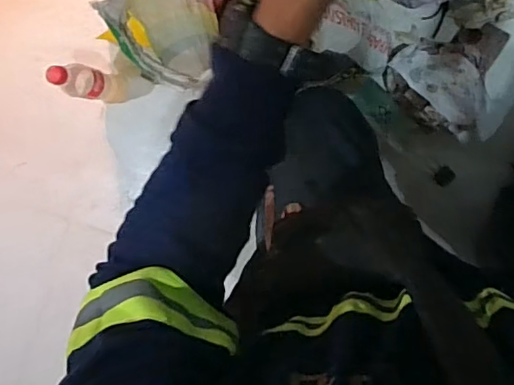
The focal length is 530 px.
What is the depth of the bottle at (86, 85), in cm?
91.0
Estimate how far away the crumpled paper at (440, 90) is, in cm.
88.6
